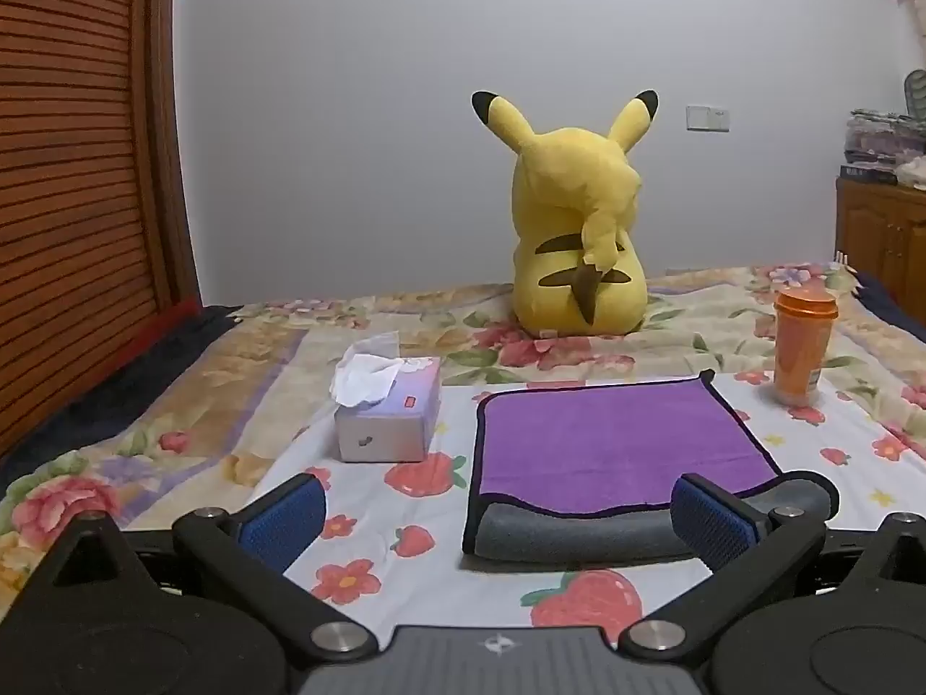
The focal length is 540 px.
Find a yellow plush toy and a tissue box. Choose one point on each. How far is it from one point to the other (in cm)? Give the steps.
Yellow plush toy: pixel (573, 230), depth ≈ 87.4 cm
Tissue box: pixel (389, 410), depth ≈ 52.0 cm
Gap across the image ≈ 34.8 cm
Depth gap = 87.4 − 52.0 = 35.4 cm
Distance = √(gap across the image² + depth gap²) = √(34.8² + 35.4²) = 49.6 cm
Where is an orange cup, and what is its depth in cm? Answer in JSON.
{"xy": [802, 349], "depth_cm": 56.7}
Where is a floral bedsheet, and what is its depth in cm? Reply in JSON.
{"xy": [382, 540], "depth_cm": 41.4}
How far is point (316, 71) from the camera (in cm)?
163.0
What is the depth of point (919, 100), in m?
1.526
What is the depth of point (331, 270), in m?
1.895
